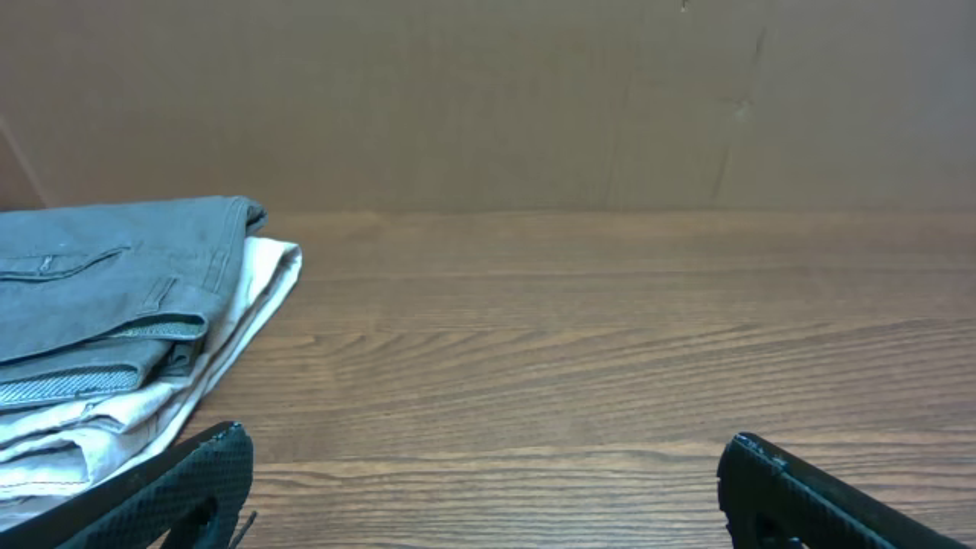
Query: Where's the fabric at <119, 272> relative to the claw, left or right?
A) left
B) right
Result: A)
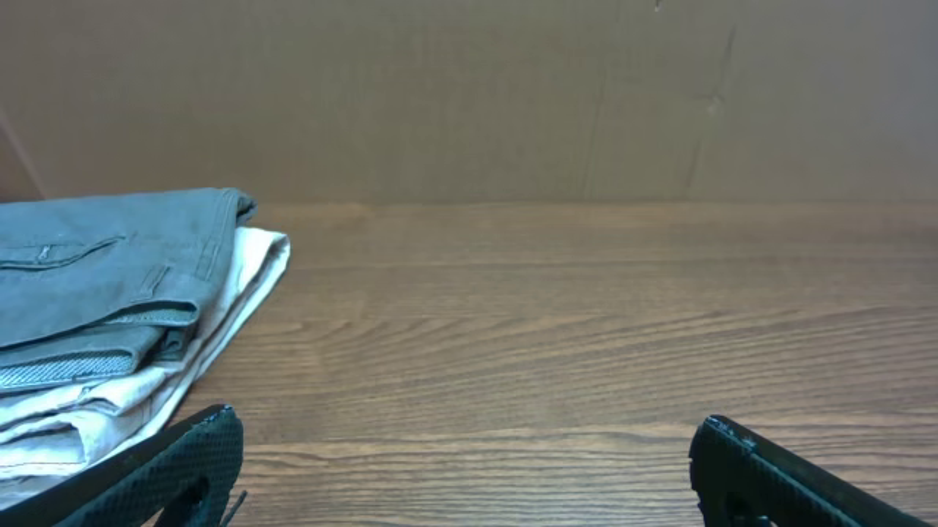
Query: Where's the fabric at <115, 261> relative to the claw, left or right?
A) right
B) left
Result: B)
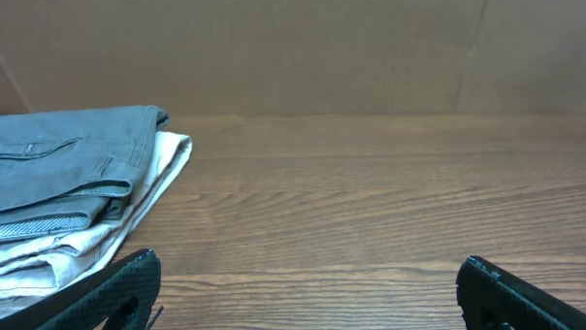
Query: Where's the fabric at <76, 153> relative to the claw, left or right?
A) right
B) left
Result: B)
